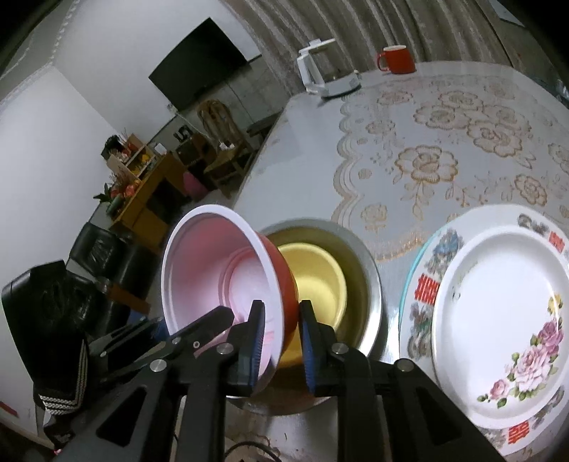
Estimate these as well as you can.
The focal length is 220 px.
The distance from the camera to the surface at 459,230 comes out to 0.129 metres.
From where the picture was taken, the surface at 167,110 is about 1.908 metres away.
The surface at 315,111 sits 0.492 metres from the camera.
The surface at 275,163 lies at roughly 0.420 metres from the camera.
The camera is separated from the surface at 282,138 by 0.481 metres.
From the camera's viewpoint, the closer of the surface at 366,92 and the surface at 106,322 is the surface at 366,92.
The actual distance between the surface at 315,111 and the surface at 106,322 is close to 2.360 metres.
